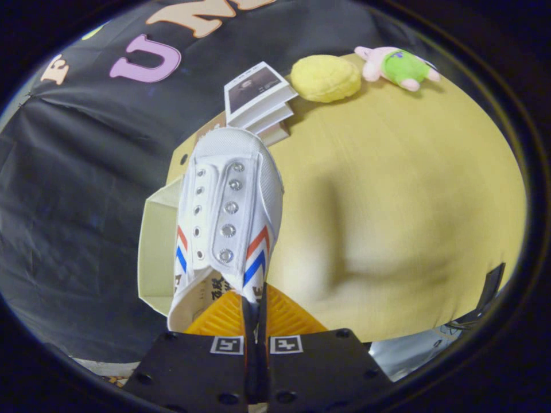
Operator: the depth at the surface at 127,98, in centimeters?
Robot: About 55.5cm.
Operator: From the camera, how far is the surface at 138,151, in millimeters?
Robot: About 806mm.
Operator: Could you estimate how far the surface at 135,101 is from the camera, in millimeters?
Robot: About 592mm.
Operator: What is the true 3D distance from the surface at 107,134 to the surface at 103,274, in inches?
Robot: About 35.2in.
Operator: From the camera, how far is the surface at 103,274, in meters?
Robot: About 0.570m.
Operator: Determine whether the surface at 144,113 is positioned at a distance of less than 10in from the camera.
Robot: No.
